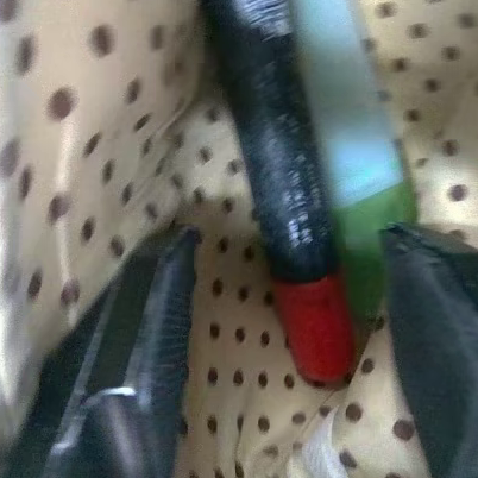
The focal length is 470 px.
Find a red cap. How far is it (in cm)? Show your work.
Location: (318, 329)
Edges: (287, 336), (349, 318)
Size in the image = √((349 − 287)² + (336 − 318)²) = 65 px
Physical size ≈ 1.5 cm
Distance = focal length × physical size ÷ size in the image = 470 × 1.5 ÷ 65 = 10.8 cm
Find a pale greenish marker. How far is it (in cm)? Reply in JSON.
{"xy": [353, 137], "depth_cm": 11.3}
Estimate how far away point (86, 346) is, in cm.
6.5
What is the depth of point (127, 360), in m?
0.062
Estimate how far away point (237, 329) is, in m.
0.121
